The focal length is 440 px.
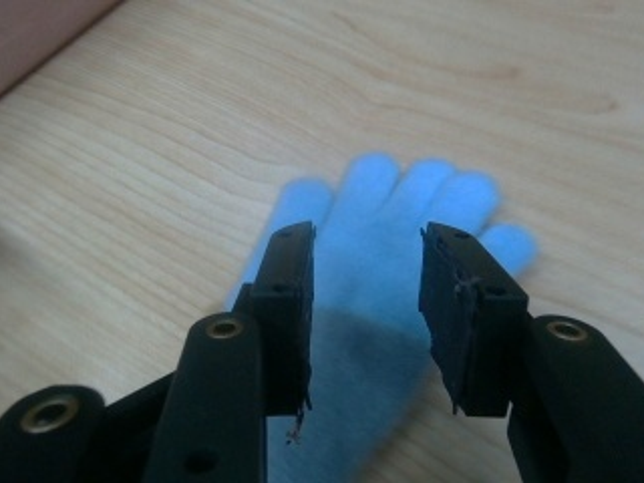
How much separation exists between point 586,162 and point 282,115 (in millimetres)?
126

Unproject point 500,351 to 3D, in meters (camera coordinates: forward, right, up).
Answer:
(0.074, 0.030, -0.019)

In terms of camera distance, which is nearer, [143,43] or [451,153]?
[451,153]

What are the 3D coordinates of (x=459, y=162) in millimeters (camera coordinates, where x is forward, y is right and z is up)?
(175, 55, 32)

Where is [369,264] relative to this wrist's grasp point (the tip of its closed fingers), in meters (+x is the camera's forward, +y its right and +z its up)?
(0.025, 0.005, -0.001)

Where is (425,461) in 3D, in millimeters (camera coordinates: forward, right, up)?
(125, 30, -64)

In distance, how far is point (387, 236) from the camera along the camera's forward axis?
5.76 inches

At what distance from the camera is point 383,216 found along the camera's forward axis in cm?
15.5

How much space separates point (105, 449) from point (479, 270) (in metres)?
0.065

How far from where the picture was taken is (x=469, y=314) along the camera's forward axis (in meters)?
0.074

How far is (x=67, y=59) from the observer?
0.229 m

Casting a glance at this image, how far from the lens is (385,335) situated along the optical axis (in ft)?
0.387

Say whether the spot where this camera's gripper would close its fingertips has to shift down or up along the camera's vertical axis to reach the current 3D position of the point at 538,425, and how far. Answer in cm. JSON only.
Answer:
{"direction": "down", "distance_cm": 2.1}

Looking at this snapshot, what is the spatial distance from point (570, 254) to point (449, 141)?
0.064 m

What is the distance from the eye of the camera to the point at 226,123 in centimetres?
19.7

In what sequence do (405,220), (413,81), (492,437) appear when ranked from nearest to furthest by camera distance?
(492,437)
(405,220)
(413,81)

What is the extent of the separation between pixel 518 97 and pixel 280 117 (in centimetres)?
10.4

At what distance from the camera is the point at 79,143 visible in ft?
0.653

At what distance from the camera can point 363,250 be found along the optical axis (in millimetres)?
142

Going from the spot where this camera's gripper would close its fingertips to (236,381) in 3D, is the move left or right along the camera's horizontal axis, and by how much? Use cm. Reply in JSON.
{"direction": "left", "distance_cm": 2.1}

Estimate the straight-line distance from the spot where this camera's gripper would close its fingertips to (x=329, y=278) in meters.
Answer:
0.024

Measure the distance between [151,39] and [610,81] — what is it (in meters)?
0.224

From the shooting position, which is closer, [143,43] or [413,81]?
[413,81]

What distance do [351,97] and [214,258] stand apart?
0.313 feet

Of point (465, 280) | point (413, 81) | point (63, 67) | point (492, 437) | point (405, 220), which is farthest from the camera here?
point (63, 67)

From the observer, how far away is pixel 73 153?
0.645ft
